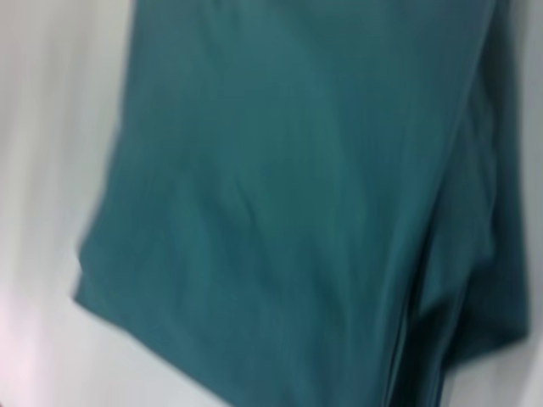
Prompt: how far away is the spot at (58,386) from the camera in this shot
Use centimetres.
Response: Roughly 45.6 centimetres.

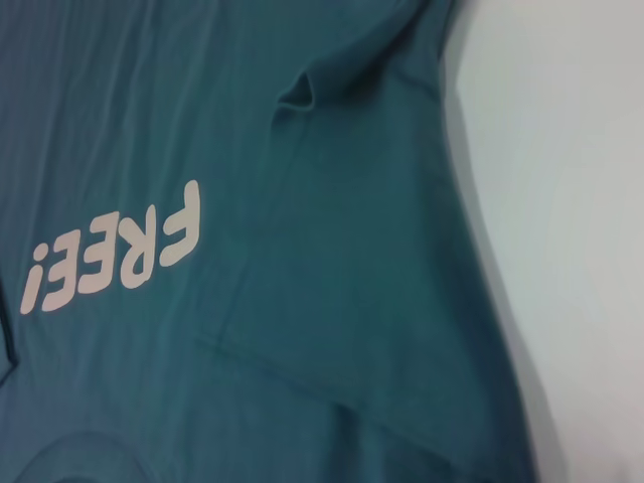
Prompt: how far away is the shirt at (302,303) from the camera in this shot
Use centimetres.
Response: Roughly 28.6 centimetres.

